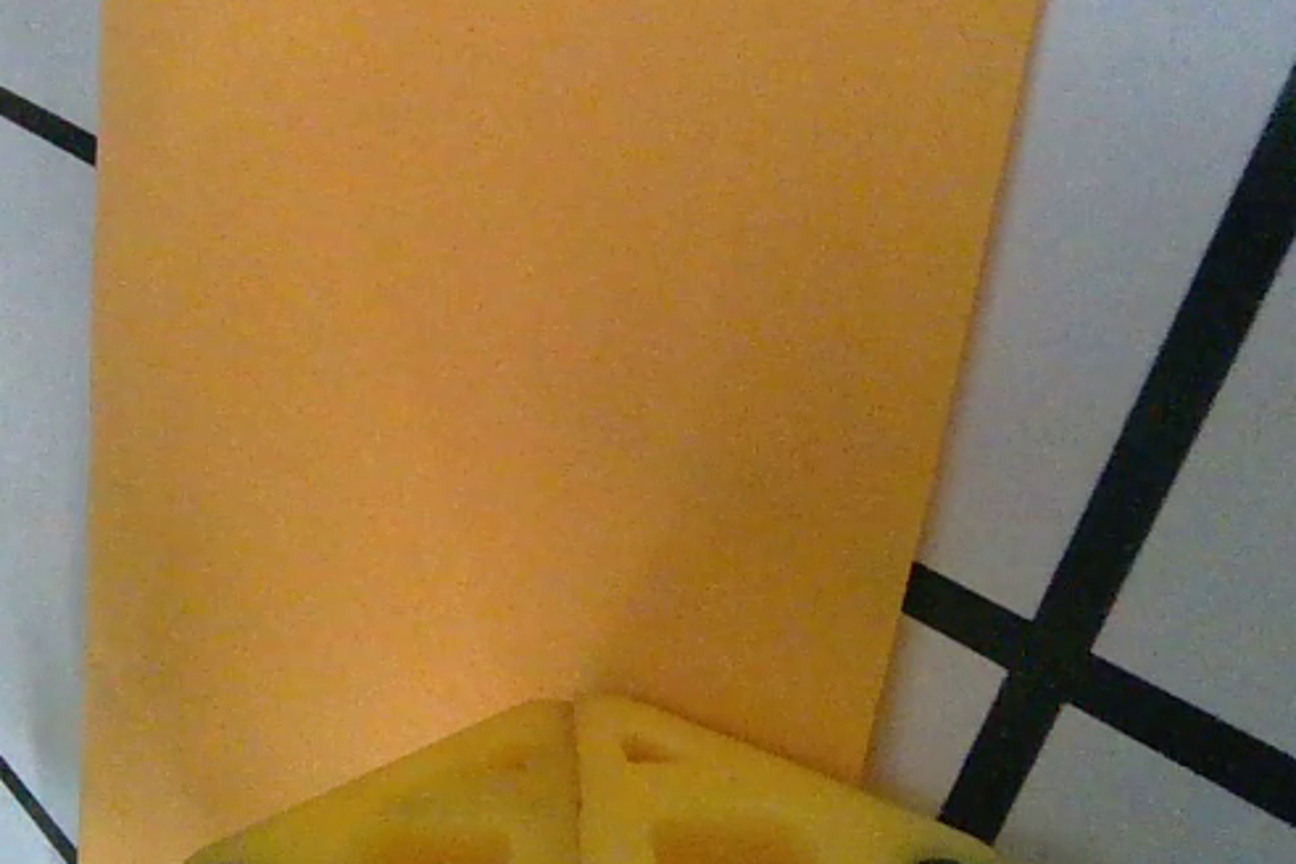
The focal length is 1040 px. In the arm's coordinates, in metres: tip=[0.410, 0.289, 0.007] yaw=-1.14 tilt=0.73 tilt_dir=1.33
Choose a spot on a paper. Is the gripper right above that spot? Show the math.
Paper: at (562, 204)
Going straight down, the gripper lands at: (589, 750)
Offset right in the image ≈ 0.001 m
Offset up in the image ≈ 0.049 m
Image right, in the arm's axes = (cos(yaw), sin(yaw)) = (cos(-1.14), sin(-1.14)) = (0.418, -0.909)
Image up, in the arm's axes = (-sin(yaw), cos(yaw)) = (0.909, 0.418)
Move = offset right × image right + offset up × image up = 0.001 × (0.418, -0.909) + 0.049 × (0.909, 0.418) = (0.045, 0.020) m
Target = tip + move = (0.410, 0.289) + (0.045, 0.020) = (0.455, 0.309) m
Length of the move = √(0.045² + 0.020²) = 0.049 m
Lined up (within 0.02 m)? 0.049 ≥ 0.02, so no
